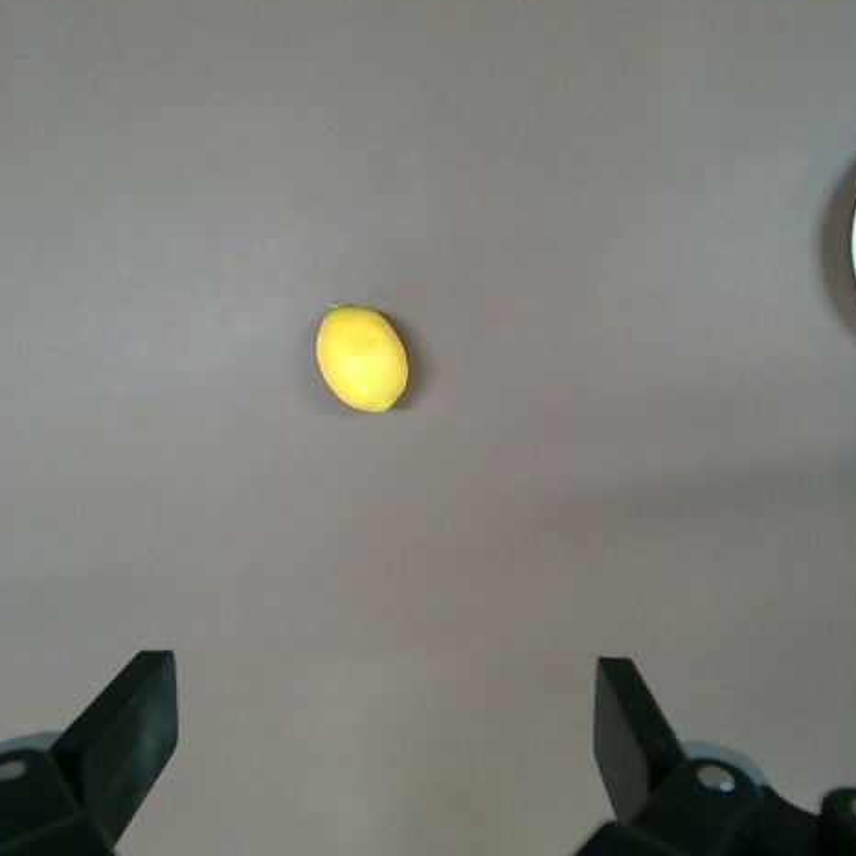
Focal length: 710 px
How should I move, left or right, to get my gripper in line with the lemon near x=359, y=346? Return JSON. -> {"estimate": "left"}
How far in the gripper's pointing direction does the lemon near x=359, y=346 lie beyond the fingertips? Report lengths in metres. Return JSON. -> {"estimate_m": 0.379}
